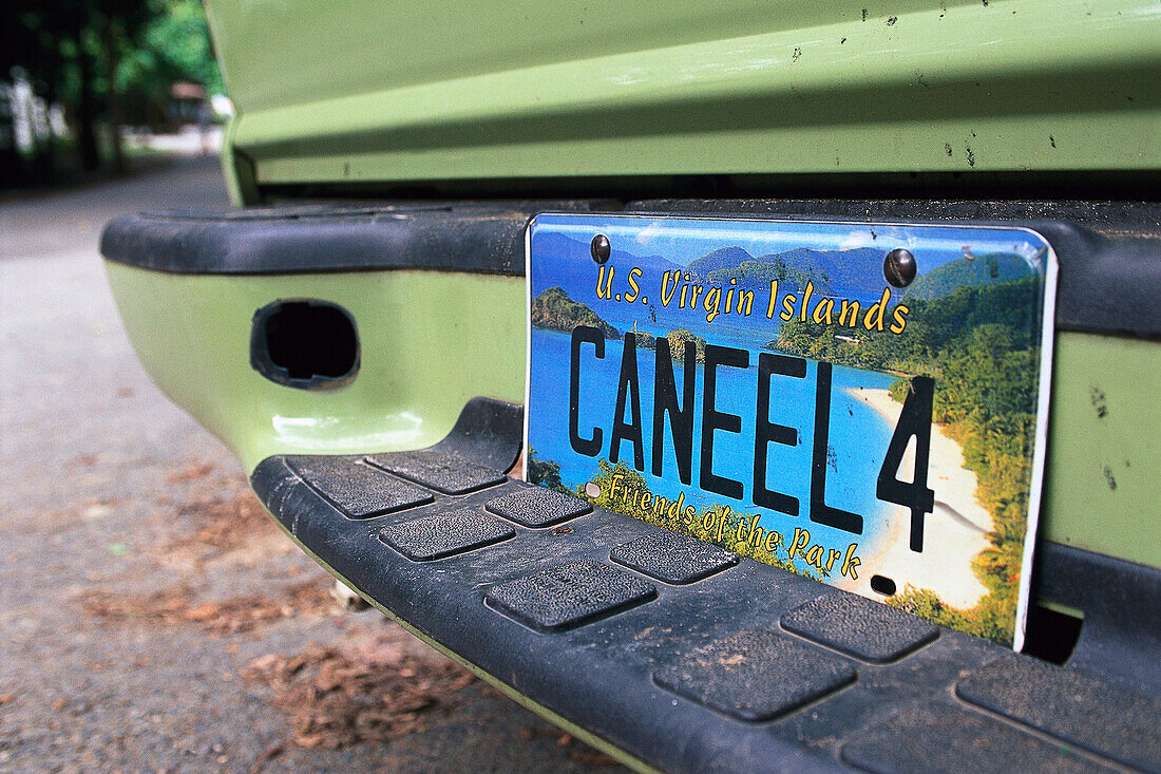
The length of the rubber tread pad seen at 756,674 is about 80 mm.
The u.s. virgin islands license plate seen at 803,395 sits 698 mm from the camera.
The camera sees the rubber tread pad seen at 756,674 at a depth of 618 mm.
